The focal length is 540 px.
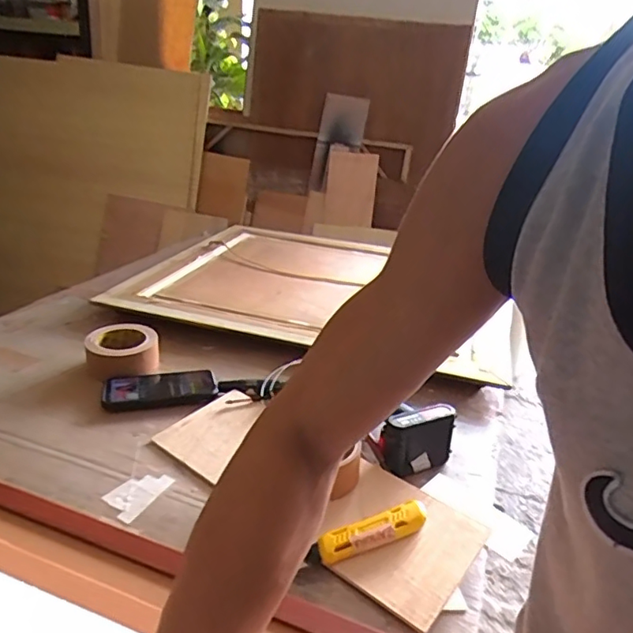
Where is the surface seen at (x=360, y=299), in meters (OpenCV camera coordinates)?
(0.028, -0.011, 0.352)

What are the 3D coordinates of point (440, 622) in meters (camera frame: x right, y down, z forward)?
(0.117, 0.289, 0.512)

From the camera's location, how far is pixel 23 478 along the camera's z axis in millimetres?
633

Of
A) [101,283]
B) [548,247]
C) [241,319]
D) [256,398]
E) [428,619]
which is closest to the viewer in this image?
[548,247]

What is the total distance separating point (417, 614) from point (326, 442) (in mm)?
265

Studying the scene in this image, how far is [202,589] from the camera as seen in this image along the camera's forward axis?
340 mm

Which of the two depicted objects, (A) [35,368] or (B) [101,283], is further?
(B) [101,283]

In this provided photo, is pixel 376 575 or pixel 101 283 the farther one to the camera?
pixel 101 283

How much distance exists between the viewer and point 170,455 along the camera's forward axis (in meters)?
0.697

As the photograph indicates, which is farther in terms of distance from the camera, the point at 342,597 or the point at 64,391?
the point at 64,391

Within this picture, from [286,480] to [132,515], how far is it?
0.332m

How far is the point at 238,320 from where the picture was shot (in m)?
1.010

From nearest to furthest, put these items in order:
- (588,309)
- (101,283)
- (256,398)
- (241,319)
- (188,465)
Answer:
(588,309) < (188,465) < (256,398) < (241,319) < (101,283)

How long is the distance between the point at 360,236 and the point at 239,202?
585mm

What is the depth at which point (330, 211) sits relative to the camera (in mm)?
2223

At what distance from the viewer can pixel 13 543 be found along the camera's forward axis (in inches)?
21.60

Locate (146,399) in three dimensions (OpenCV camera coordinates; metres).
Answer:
(-0.250, 0.122, 0.797)

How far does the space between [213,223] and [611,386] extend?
2.273 m

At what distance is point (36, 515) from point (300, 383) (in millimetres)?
405

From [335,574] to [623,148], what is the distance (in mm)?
492

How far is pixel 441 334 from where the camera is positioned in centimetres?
30.1

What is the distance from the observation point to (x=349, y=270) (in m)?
1.327

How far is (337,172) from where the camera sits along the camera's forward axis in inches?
85.81
